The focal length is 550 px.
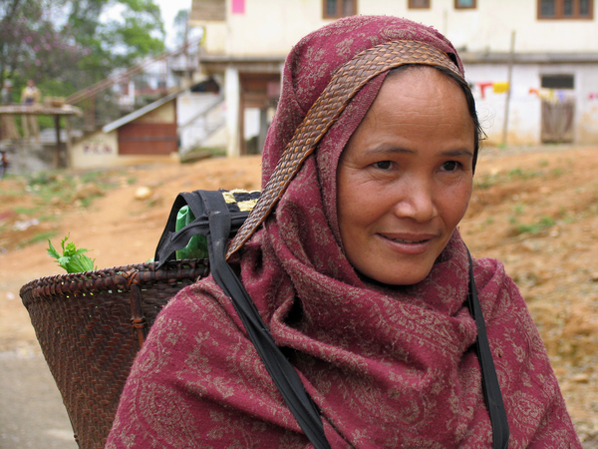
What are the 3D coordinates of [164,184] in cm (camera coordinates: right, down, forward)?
(-311, -94, 1266)

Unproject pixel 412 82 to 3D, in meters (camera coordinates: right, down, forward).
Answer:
(0.26, -0.32, 1.24)

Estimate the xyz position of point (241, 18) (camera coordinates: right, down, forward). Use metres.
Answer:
(-1.60, -5.76, 15.27)

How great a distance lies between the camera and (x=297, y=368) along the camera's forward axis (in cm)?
129

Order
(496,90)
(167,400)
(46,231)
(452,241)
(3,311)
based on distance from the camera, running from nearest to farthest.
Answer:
(167,400) → (452,241) → (3,311) → (46,231) → (496,90)

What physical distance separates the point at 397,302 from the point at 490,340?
1.10 ft

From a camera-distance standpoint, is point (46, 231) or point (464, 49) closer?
point (46, 231)

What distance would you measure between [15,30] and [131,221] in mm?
13888

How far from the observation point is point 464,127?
4.25 ft

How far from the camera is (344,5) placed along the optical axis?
15258mm

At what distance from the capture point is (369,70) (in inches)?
48.4

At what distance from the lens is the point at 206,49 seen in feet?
50.9

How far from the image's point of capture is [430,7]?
1505 cm

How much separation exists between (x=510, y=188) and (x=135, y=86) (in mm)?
20395

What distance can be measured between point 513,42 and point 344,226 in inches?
594

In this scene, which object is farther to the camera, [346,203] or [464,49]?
[464,49]

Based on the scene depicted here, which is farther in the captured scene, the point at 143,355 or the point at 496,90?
the point at 496,90

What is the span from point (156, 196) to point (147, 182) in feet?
7.18

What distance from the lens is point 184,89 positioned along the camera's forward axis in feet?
62.0

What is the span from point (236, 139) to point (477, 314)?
15.0 meters

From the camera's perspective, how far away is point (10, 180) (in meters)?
14.1

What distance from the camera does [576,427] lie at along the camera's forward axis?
2828 millimetres

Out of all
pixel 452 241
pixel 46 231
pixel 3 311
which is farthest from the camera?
pixel 46 231
